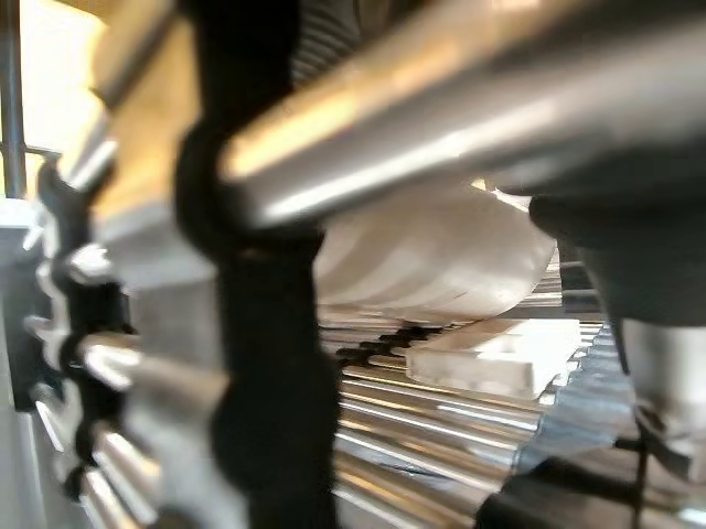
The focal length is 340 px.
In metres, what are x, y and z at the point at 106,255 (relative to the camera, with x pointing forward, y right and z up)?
(0.063, -0.046, 0.005)

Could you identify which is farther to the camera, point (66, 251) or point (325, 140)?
point (66, 251)

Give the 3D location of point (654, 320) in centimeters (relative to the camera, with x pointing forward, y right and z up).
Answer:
(6.5, 5.6, -0.7)

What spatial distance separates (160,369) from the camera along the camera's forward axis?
0.057 metres

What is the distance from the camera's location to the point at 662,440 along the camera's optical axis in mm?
78

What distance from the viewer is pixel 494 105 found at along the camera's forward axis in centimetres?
4.1

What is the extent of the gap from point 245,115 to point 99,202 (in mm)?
40

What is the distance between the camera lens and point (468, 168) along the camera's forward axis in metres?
0.046

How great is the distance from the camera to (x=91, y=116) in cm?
6.3

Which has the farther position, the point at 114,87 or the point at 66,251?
the point at 66,251

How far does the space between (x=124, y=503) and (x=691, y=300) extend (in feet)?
0.405

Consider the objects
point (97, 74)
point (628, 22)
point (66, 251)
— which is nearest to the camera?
point (628, 22)

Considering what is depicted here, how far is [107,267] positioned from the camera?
0.285ft

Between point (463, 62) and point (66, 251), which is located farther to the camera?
point (66, 251)

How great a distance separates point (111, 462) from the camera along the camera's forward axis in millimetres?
86

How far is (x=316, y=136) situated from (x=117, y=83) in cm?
3.7

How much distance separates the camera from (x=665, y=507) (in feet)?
0.236

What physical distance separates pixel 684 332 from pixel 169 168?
94mm

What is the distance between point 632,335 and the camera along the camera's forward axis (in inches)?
2.76

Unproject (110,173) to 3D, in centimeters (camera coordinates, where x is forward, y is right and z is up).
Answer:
(6.9, -4.9, 2.2)

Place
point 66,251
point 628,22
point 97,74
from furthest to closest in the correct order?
point 66,251, point 97,74, point 628,22

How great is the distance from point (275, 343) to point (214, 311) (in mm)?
10
